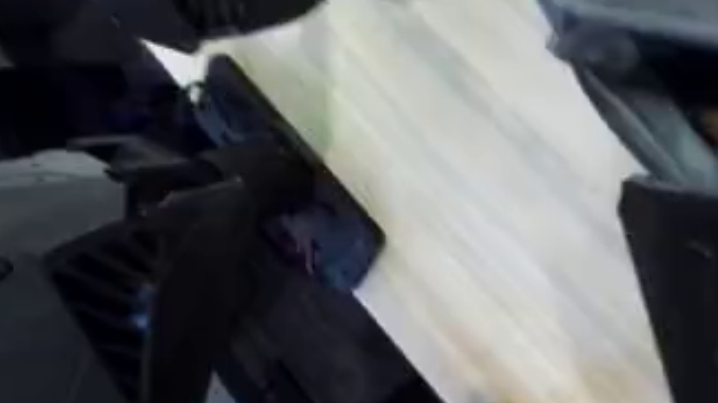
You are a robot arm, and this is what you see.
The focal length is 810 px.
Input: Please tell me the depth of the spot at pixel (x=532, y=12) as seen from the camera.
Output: 41.3 cm
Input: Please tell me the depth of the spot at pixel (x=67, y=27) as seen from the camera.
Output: 263.5 cm
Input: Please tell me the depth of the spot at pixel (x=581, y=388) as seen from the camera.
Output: 47.9 cm
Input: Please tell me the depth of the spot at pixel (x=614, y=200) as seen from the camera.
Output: 41.6 cm
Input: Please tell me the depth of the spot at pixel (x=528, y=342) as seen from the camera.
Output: 49.7 cm
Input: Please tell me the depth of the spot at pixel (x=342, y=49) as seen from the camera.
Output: 52.8 cm
